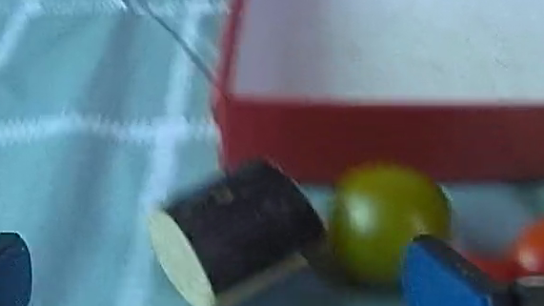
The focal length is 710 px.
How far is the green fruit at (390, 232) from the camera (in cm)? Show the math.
Actual size ≈ 3.1 cm
Edges: (390, 165), (390, 282)
Size in pixels = 282 − 165 = 117 px
Distance from the camera = focal length × actual size ÷ size in pixels = 710 × 3.1 ÷ 117 = 18.8 cm
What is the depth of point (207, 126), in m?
0.260
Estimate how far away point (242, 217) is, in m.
0.170
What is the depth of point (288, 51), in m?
0.298
